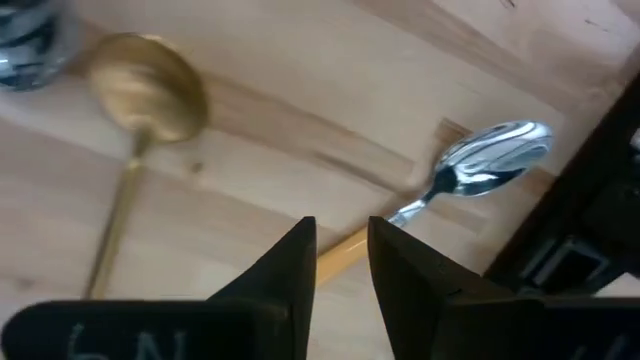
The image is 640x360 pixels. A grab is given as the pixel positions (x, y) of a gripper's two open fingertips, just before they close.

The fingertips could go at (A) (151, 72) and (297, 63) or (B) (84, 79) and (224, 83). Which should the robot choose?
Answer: B

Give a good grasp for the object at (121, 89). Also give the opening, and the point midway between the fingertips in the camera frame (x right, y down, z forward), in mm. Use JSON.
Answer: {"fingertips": [[91, 106], [223, 72]], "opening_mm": 61, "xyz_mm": [-72, -39, 144]}

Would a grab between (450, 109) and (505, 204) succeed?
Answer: Yes

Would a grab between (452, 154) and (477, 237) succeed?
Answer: No

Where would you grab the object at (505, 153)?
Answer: [[479, 112], [492, 202]]

